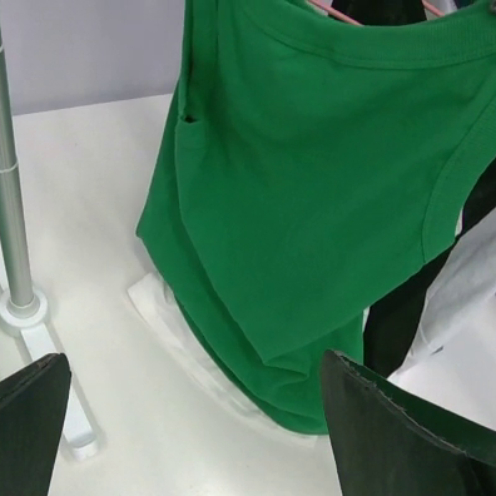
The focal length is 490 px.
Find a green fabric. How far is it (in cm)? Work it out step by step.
Pixel: (327, 144)
Opposite edges: (183, 54), (449, 244)
Apparent size = √((449 - 183)² + (244 - 54)²) = 327 px
Actual size ≈ 26.7 cm
Distance = focal length · actual size / apparent size = 490 · 26.7 / 327 = 40.0 cm
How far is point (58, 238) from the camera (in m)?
0.64
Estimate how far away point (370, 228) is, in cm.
39.3
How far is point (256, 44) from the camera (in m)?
0.37
